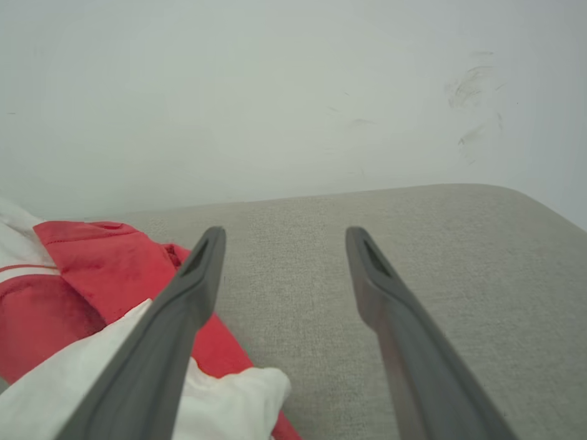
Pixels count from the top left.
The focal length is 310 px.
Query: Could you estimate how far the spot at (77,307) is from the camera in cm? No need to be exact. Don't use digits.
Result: twenty-one centimetres
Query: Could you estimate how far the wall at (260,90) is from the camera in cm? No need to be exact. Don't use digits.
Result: fifty-five centimetres
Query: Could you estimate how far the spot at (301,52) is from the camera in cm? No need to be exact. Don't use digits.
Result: fifty-two centimetres
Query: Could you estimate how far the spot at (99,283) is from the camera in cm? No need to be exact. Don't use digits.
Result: twenty-two centimetres
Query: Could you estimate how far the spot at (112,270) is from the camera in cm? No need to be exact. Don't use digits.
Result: twenty-three centimetres
